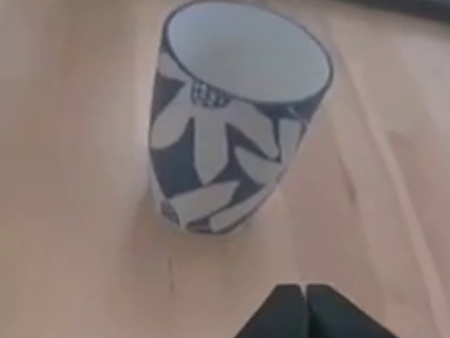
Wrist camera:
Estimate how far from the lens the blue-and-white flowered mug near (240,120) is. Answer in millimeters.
About 289 mm.

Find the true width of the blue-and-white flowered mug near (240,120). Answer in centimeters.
About 7.6 cm across.

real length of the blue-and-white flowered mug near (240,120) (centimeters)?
Estimated 12.4 cm.

